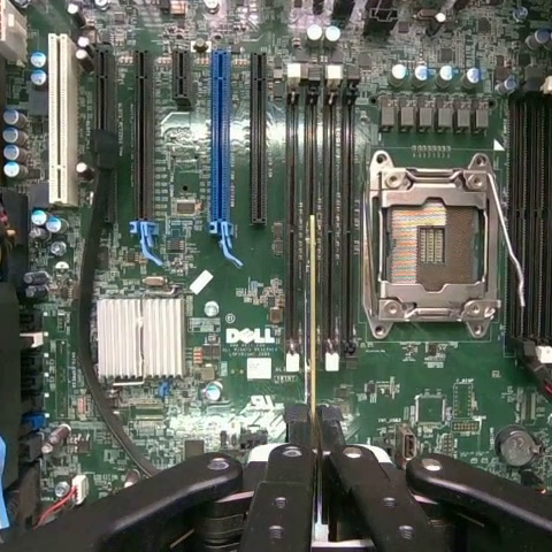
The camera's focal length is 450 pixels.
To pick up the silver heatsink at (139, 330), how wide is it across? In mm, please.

approx. 45mm

